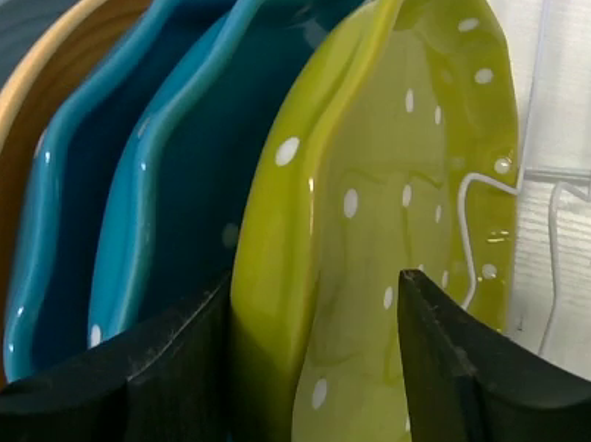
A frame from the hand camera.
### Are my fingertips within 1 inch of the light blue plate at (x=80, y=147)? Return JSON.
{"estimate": false}

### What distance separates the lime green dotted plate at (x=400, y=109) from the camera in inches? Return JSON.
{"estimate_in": 7.0}

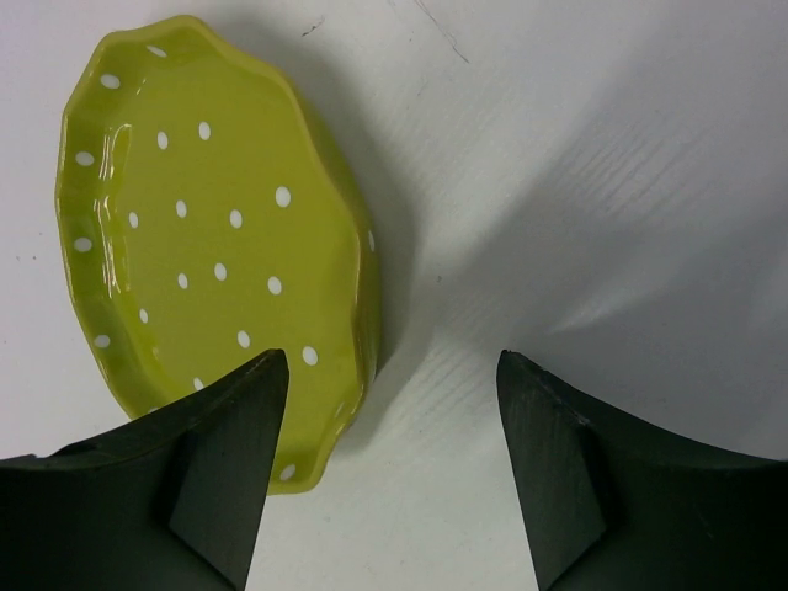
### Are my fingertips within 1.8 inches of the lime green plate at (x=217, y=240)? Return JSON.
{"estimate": false}

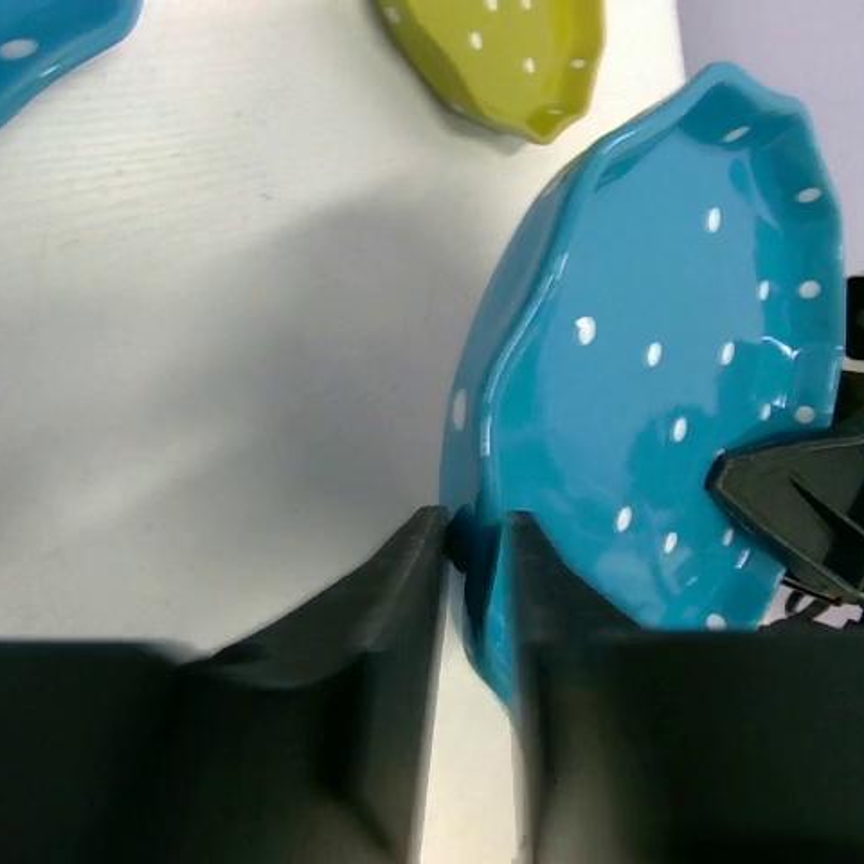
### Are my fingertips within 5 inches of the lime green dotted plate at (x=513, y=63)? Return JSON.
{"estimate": false}

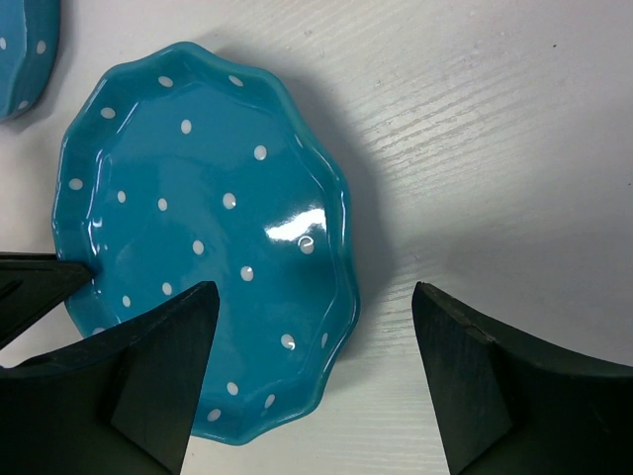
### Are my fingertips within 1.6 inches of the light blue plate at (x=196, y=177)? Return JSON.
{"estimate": false}

